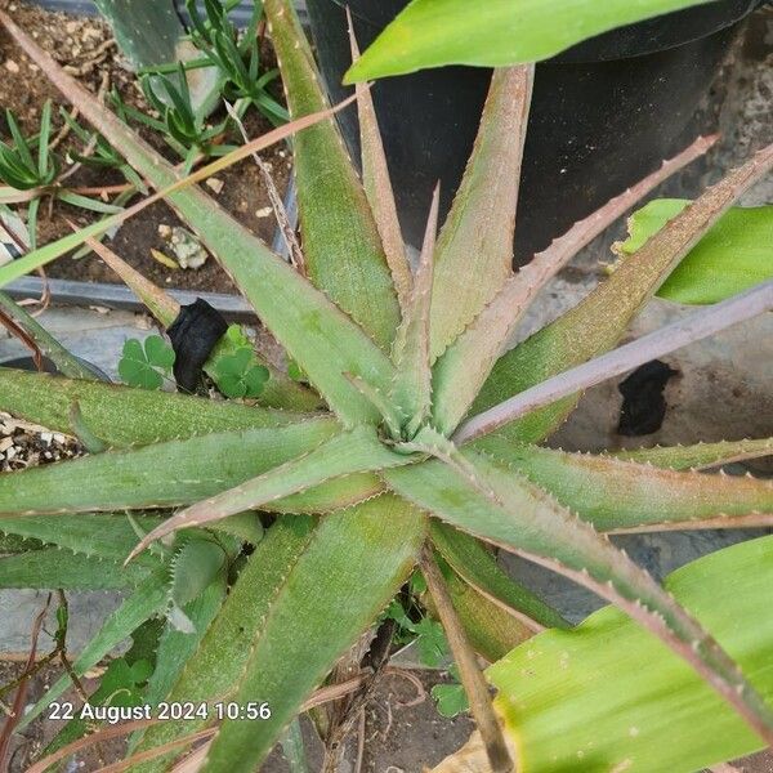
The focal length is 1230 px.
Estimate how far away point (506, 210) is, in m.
0.69
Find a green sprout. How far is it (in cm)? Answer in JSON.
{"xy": [146, 362], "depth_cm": 79.8}
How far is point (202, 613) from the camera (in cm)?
74.6
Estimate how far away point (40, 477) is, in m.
0.65
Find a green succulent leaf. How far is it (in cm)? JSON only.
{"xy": [481, 206], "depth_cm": 69.2}
